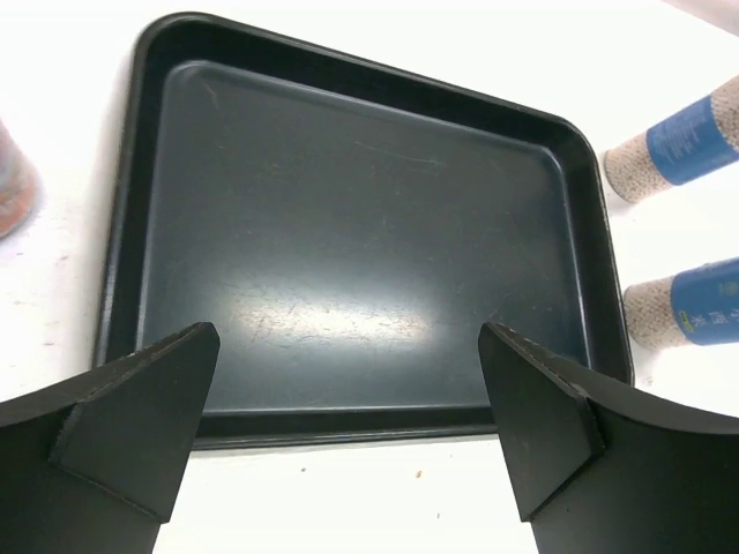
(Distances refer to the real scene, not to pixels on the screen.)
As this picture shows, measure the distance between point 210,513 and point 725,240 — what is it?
0.531 metres

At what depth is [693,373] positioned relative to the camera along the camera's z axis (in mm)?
387

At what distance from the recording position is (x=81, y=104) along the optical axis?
24.2cm

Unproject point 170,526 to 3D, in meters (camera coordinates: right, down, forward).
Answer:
(-0.090, 0.116, 0.211)

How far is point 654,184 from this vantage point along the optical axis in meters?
0.380

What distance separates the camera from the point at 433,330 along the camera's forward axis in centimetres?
29.4

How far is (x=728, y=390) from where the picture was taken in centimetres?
40.0

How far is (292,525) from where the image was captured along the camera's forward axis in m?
0.233

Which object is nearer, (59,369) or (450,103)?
(59,369)

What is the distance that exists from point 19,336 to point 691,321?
1.359 ft

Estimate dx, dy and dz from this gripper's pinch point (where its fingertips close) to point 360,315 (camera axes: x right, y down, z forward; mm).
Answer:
(5, 3, 127)

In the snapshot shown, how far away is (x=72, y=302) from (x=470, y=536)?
25.8 cm

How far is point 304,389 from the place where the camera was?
9.91 inches

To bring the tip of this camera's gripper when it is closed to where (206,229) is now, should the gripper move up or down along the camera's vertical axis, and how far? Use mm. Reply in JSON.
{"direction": "up", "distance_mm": 47}

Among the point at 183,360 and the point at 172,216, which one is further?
the point at 172,216

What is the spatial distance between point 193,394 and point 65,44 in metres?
0.232

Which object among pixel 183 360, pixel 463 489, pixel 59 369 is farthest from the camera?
pixel 463 489

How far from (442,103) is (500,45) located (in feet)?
0.385

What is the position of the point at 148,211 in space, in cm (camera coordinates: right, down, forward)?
(-11.4, -3.9, 24.1)

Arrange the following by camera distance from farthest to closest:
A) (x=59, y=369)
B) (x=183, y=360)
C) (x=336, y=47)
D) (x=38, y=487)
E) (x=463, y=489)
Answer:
(x=336, y=47) → (x=463, y=489) → (x=59, y=369) → (x=183, y=360) → (x=38, y=487)

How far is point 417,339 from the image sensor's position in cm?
28.8

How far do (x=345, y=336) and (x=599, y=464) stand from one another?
0.660 feet

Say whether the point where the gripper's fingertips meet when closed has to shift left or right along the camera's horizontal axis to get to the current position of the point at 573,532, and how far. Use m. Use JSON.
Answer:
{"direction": "right", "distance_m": 0.045}

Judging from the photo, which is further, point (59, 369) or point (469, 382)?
point (469, 382)

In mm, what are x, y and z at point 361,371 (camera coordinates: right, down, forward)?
(1, 52, 268)

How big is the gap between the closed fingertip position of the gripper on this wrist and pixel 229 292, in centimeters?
12.1

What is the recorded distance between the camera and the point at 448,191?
1.077 feet
